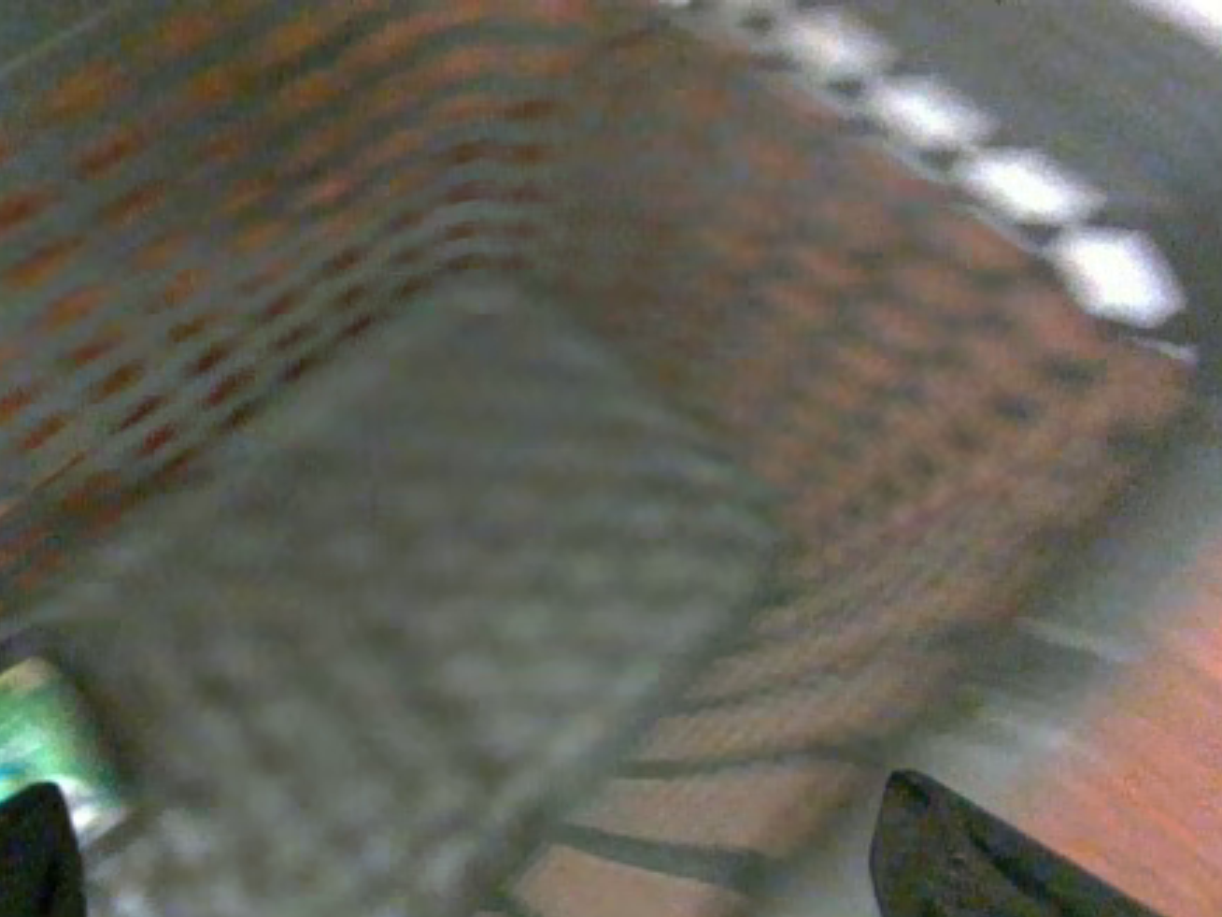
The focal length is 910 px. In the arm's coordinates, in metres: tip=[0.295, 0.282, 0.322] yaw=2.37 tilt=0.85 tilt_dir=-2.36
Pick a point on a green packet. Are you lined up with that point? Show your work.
Green packet: pixel (9, 741)
Spot straight below the gripper: (457, 871)
Gap right in the image ≈ -0.179 m
Gap up in the image ≈ 0.045 m
Image right, in the arm's axes = (cos(yaw), sin(yaw)) = (cos(2.37), sin(2.37)) = (-0.717, 0.697)
Image up, in the arm's axes = (-sin(yaw), cos(yaw)) = (-0.697, -0.717)
Move = gap right × image right + gap up × image up = -0.179 × (-0.717, 0.697) + 0.045 × (-0.697, -0.717) = (0.097, -0.157) m
New position = tip + move = (0.295, 0.282) + (0.097, -0.157) = (0.392, 0.125) m
Distance to move = √(0.097² + (-0.157)²) = 0.185 m
Lined up (within 0.02 m)? 0.185 ≥ 0.02, so no
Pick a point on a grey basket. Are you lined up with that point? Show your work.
Grey basket: pixel (556, 391)
Spot straight below the gripper: (457, 871)
Gap right in the image ≈ 0.044 m
Gap up in the image ≈ 0.223 m
Image right, in the arm's axes = (cos(yaw), sin(yaw)) = (cos(2.37), sin(2.37)) = (-0.717, 0.697)
Image up, in the arm's axes = (-sin(yaw), cos(yaw)) = (-0.697, -0.717)
Move = gap right × image right + gap up × image up = 0.044 × (-0.717, 0.697) + 0.223 × (-0.697, -0.717) = (-0.187, -0.129) m
New position = tip + move = (0.295, 0.282) + (-0.187, -0.129) = (0.108, 0.153) m
Distance to move = √((-0.187)² + (-0.129)²) = 0.227 m
Lined up (within 0.02 m)? 0.227 ≥ 0.02, so no
